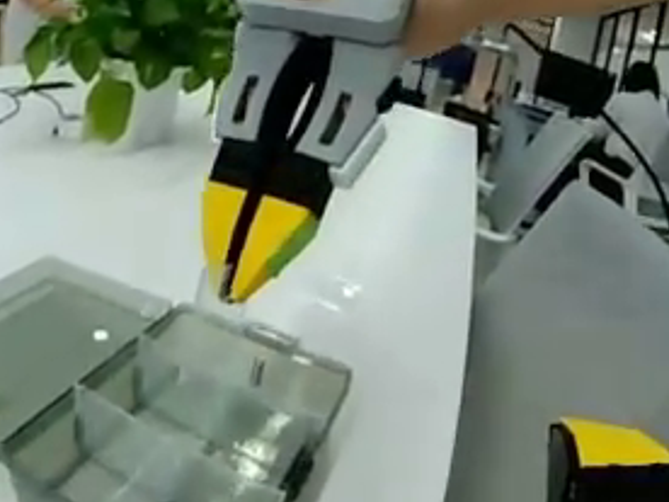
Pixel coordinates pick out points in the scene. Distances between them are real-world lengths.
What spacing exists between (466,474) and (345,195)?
47.8 centimetres

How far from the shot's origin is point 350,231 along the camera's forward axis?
1.964 ft

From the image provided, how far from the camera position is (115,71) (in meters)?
0.607

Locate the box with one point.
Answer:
[175, 442]

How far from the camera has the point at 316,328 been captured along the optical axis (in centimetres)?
40.5

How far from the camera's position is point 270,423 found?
296 millimetres

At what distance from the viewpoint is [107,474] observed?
8.88 inches

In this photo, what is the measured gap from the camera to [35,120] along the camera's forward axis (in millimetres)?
707

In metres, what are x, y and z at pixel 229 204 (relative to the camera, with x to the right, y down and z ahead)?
(-0.044, -0.019, 0.210)

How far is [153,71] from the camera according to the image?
0.630m

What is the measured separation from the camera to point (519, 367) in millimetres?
359

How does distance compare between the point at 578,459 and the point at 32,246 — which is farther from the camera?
the point at 32,246

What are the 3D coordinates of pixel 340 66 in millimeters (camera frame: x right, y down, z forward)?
(4, -80, 214)

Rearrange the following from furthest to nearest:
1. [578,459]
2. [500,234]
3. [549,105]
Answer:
[549,105], [500,234], [578,459]

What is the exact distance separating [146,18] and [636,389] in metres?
0.660

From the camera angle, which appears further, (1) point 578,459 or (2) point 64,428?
(2) point 64,428

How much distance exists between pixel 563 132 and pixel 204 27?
1.186 meters

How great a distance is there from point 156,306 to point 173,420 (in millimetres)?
78
